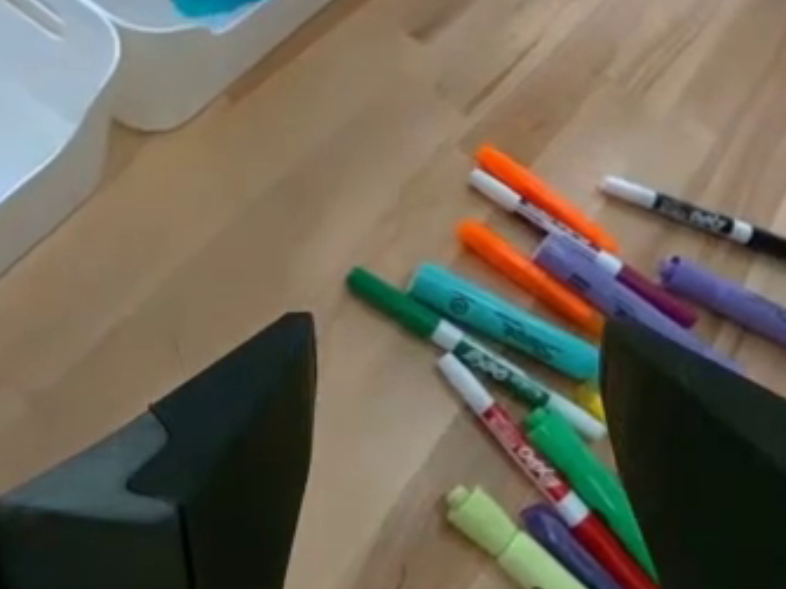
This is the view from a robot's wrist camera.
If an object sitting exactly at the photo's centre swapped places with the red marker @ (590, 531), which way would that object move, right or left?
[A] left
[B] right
[B] right

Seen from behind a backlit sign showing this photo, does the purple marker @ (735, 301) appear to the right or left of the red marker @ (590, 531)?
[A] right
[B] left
[B] left

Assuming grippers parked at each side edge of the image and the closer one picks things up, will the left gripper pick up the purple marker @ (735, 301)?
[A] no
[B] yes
[A] no

